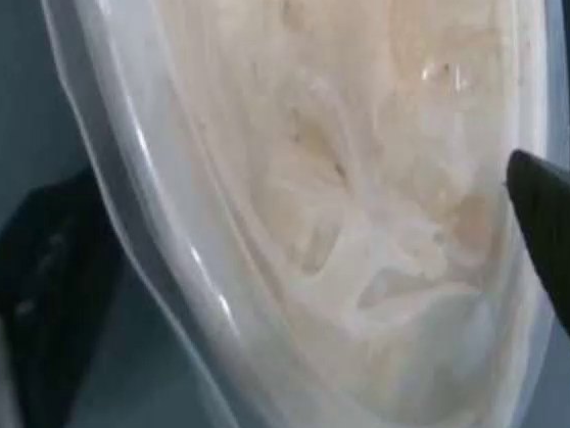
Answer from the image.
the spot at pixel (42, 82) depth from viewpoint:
0.112m
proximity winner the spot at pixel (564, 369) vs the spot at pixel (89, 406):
the spot at pixel (89, 406)
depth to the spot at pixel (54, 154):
0.113m
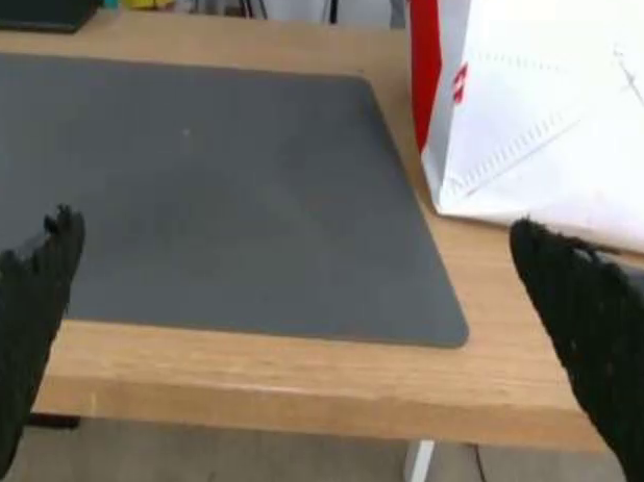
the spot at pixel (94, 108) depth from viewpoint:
0.484m
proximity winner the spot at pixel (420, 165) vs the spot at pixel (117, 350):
the spot at pixel (117, 350)
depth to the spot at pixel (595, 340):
0.106m
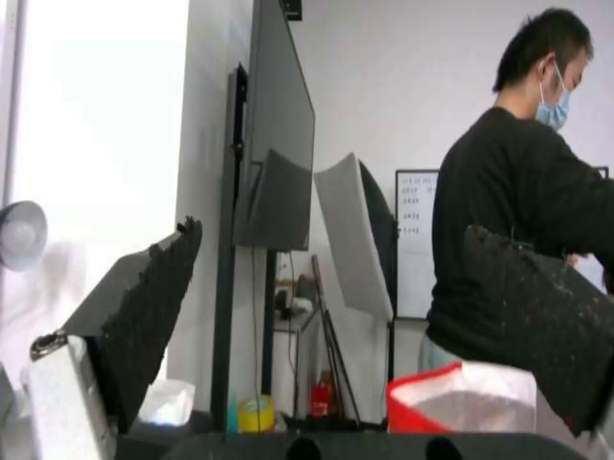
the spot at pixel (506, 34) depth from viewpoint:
2.537m
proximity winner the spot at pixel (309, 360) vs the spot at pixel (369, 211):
the spot at pixel (369, 211)
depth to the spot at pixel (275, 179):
0.940m
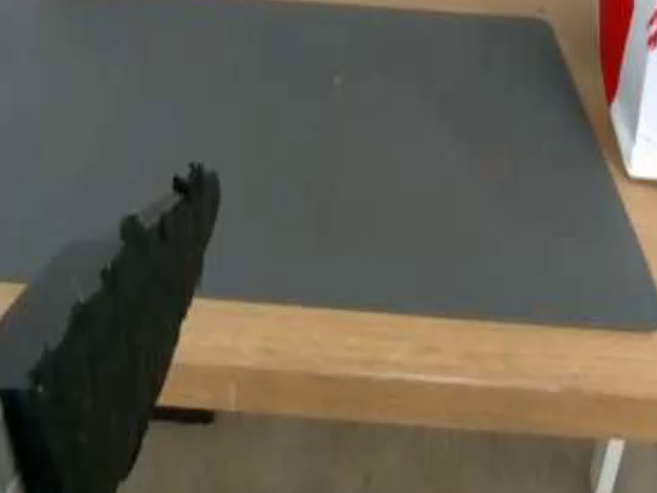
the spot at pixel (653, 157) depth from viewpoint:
0.339m
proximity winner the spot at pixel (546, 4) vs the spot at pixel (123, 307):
the spot at pixel (123, 307)
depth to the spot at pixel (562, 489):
1.190m
